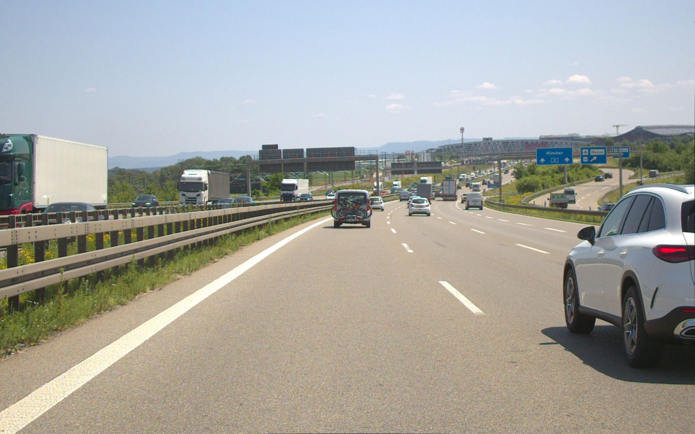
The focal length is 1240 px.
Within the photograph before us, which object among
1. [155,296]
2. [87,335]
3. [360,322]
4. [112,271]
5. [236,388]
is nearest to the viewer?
[236,388]

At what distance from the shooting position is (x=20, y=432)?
313 inches

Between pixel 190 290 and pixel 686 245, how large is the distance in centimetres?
1078

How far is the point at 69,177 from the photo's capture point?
5212cm

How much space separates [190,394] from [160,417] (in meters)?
0.98

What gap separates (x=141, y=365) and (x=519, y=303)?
798 cm

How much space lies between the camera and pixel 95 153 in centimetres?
5684

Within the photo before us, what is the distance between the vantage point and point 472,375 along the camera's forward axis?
34.8ft

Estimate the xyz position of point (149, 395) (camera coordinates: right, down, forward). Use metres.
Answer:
(-1.48, 1.38, 9.40)

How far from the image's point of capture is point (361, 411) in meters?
8.90

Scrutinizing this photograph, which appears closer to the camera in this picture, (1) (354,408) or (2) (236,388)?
(1) (354,408)

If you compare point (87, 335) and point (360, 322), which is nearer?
point (87, 335)

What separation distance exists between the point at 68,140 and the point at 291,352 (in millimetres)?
41659

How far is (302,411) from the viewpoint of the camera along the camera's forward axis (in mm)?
8812

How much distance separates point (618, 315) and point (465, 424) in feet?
13.4

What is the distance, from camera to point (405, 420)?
334 inches

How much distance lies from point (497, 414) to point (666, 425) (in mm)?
1170

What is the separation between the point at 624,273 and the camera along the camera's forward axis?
38.5ft

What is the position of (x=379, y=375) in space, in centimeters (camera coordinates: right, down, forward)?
(29, 137, 1049)

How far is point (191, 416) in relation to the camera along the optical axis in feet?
28.6

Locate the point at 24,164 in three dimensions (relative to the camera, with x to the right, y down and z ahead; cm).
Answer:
(-1276, -190, 4930)

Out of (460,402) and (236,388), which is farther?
(236,388)

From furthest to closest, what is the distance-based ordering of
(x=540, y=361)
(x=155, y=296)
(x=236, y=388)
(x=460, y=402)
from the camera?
1. (x=155, y=296)
2. (x=540, y=361)
3. (x=236, y=388)
4. (x=460, y=402)
